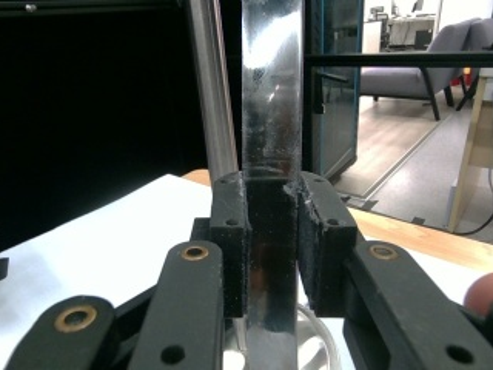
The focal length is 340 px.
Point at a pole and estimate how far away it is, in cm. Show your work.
Position in the image: (213, 93)
Edge pixels: (199, 91), (228, 87)
Size in the image = √((228 − 199)² + (91 − 87)²) = 29 px
True size ≈ 1.6 cm
Distance from the camera = focal length × true size / size in the image = 340 × 1.6 / 29 = 18.8 cm
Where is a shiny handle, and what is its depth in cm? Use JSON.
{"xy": [271, 93], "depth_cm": 8.5}
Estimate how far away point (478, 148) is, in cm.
132.2
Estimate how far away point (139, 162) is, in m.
1.315
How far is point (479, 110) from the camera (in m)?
1.260
